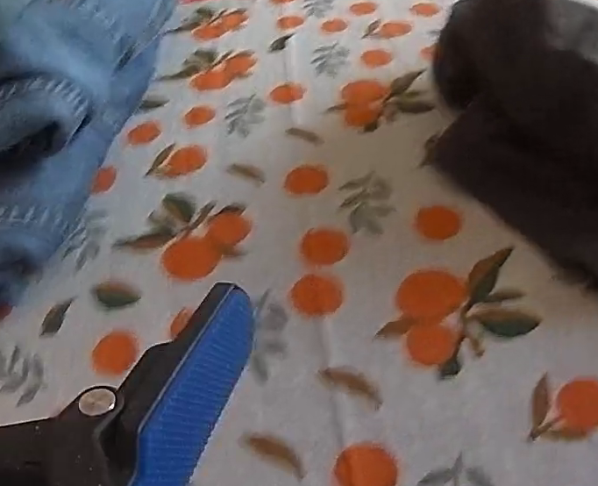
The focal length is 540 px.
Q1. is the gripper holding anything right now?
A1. No, the visible blue-padded finger isn't holding anything.

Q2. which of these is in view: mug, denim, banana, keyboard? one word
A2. Denim

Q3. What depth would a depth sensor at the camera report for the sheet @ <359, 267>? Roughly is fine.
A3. ~234 mm

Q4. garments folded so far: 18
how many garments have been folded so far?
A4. 18 garments have been folded so far.

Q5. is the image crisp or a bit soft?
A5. It's a bit soft, with blurry edges on the fabric and print.

